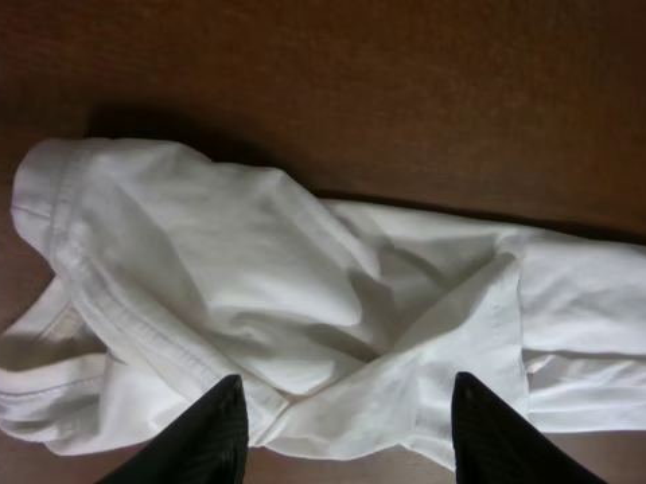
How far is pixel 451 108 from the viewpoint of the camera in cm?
22.4

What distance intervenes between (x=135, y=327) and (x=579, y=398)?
0.28 metres

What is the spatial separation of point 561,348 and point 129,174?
0.27m

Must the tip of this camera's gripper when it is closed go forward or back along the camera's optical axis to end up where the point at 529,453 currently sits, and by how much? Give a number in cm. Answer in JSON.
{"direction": "back", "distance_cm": 3.6}

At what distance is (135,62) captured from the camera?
191 millimetres

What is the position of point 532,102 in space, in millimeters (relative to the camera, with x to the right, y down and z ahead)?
(115, -77, 232)

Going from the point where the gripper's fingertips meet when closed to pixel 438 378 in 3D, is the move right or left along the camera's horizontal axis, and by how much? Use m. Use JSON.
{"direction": "right", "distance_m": 0.059}

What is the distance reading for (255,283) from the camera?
0.20 metres

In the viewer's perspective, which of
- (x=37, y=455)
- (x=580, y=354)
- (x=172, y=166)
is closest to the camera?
(x=172, y=166)

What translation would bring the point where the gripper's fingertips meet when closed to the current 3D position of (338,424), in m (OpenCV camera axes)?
(0.003, 0.063, 0.136)

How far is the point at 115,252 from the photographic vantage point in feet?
0.61

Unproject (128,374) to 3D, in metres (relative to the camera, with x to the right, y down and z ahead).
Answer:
(-0.089, 0.061, 0.205)

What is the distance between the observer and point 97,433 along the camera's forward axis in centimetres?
21.7

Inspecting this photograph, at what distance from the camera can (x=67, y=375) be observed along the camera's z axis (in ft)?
0.70

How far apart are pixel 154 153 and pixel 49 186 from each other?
0.04 m

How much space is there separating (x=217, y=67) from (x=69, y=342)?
147mm

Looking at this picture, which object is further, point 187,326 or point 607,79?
point 607,79

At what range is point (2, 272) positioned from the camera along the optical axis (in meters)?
0.20

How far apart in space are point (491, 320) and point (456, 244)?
48 mm

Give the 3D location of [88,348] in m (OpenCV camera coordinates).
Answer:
(-0.112, 0.051, 0.215)

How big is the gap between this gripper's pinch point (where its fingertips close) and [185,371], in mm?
121

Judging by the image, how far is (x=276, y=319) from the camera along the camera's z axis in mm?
215

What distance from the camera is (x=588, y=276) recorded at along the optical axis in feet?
0.87

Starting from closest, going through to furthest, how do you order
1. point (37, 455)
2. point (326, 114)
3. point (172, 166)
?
point (172, 166) < point (326, 114) < point (37, 455)

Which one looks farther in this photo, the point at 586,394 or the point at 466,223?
the point at 586,394

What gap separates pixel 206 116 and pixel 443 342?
16.4cm
